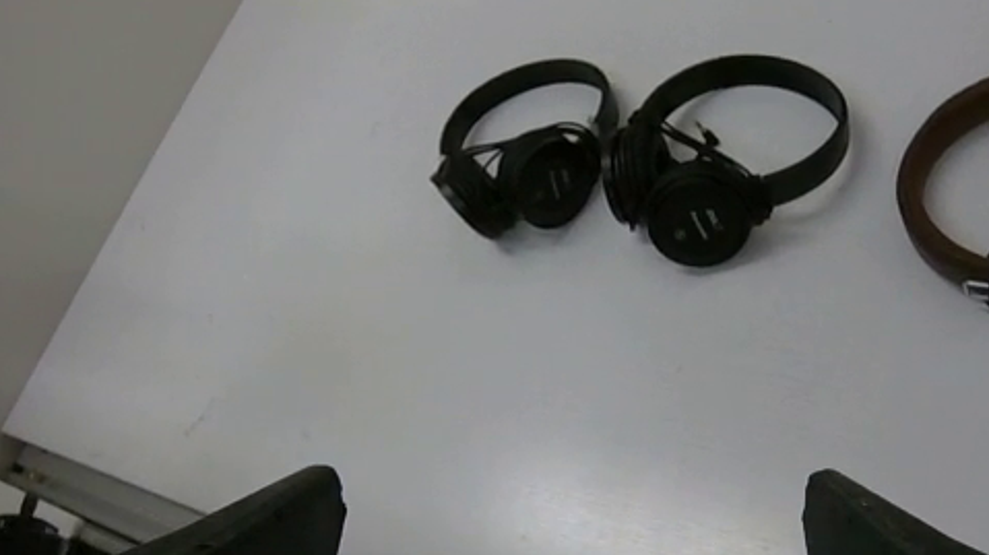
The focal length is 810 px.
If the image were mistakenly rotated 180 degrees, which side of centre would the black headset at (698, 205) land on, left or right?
left
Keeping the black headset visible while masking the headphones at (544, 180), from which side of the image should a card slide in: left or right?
left
